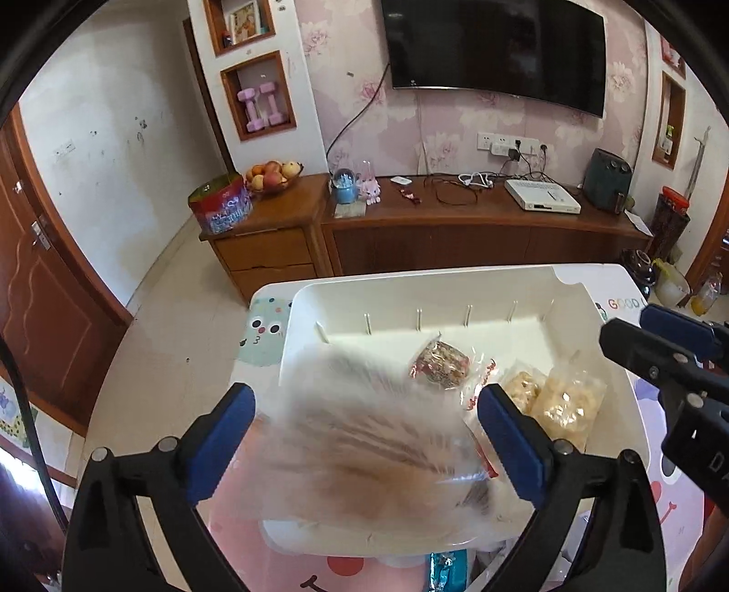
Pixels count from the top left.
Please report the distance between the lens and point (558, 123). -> 86.8 cm
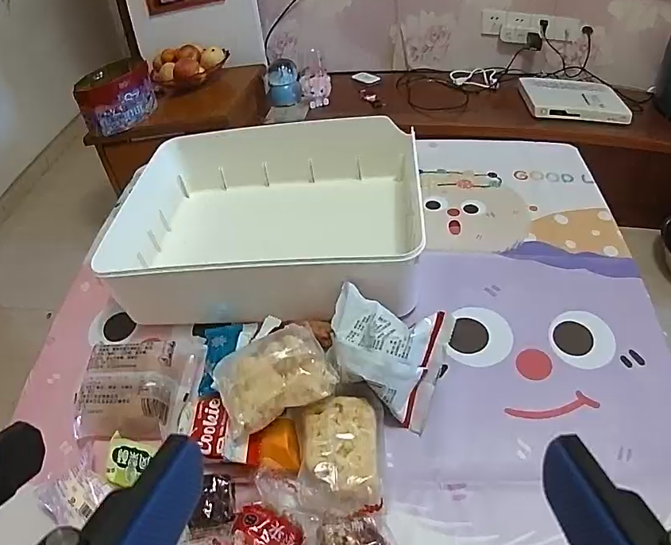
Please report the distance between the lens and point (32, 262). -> 166.1 cm
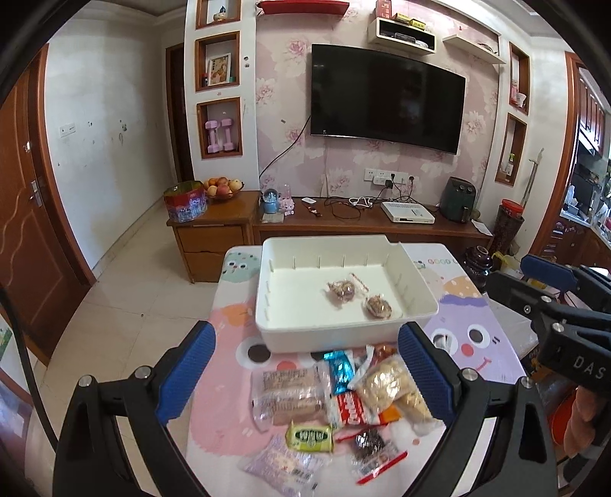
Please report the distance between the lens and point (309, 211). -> 142.2 cm
